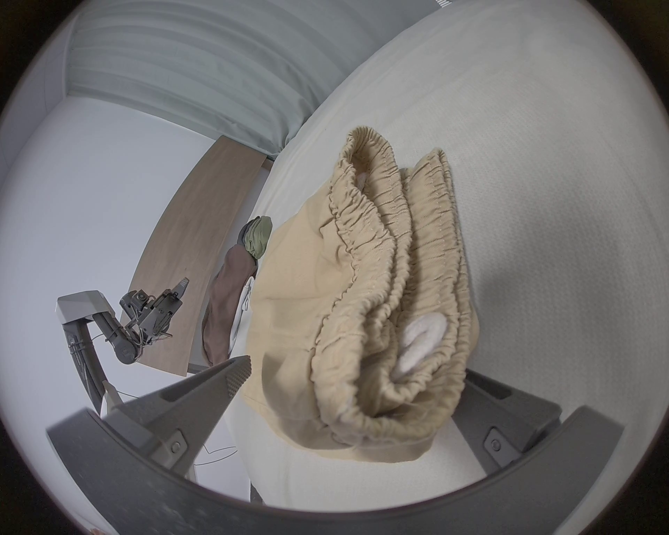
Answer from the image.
Operator: Quick one: depth of the point at column 189, row 246? [mm] Digits only.
Robot: 788
Operator: Guess how far the point at column 211, row 269 is from the lens. [mm] Digits only.
Robot: 834
Operator: Looking at this photo, what's the depth of the point at column 267, row 108? [mm] Digits only.
Robot: 865
